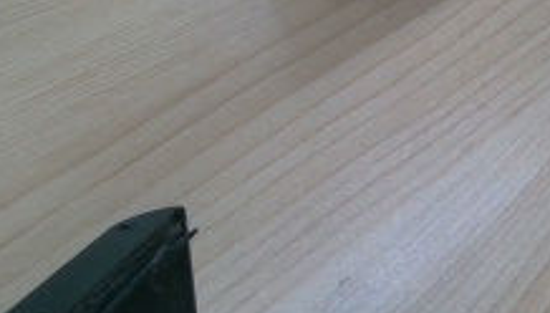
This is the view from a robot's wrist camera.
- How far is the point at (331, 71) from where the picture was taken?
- 19.4cm
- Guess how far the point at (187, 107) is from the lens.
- 19.0cm
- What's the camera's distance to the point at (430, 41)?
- 19.9cm
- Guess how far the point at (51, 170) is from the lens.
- 18.1cm
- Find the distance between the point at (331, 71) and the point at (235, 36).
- 3.8cm
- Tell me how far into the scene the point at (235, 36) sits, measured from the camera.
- 20.5cm
